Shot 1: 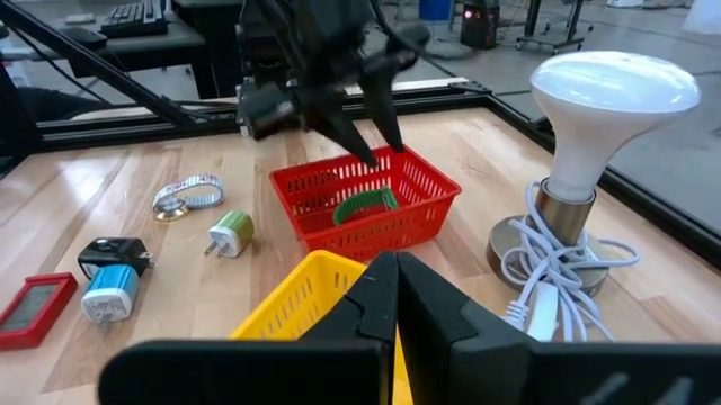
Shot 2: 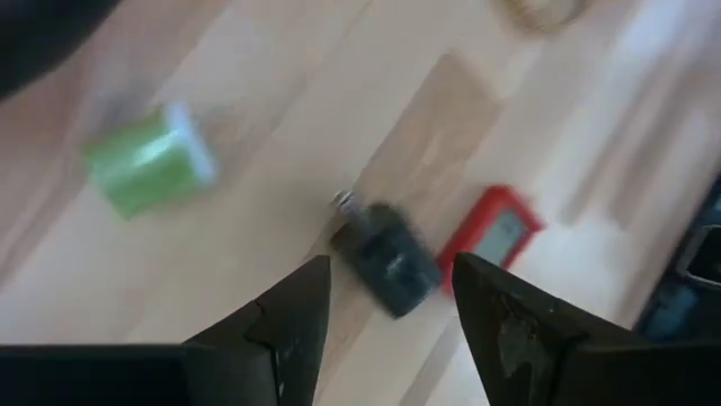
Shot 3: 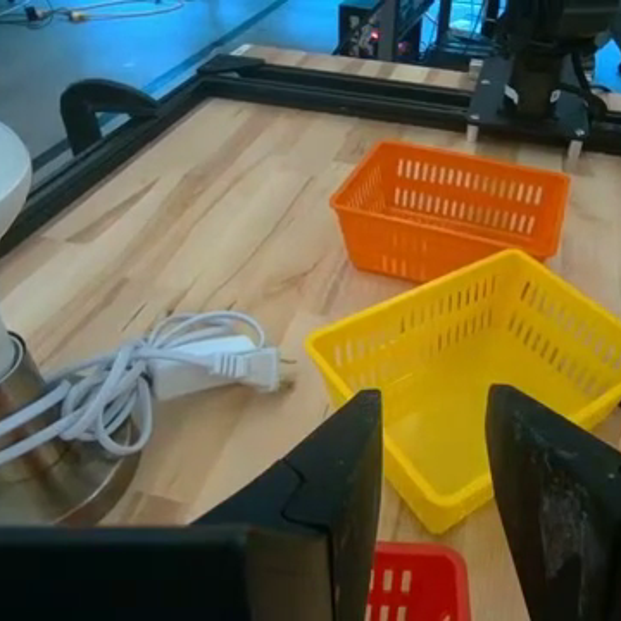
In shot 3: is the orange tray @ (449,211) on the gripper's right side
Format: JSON {"value": true}
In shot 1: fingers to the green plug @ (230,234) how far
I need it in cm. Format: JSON {"value_cm": 25.5}
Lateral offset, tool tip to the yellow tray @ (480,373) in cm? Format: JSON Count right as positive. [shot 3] {"right_cm": 4.5}
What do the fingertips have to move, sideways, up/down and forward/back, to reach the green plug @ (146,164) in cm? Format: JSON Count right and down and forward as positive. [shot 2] {"right_cm": -7.9, "down_cm": -2.9, "forward_cm": 1.6}
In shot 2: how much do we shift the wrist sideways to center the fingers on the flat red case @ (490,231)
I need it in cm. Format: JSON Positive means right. {"right_cm": 5.6}
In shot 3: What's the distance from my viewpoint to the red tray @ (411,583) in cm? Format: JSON {"value_cm": 20.7}
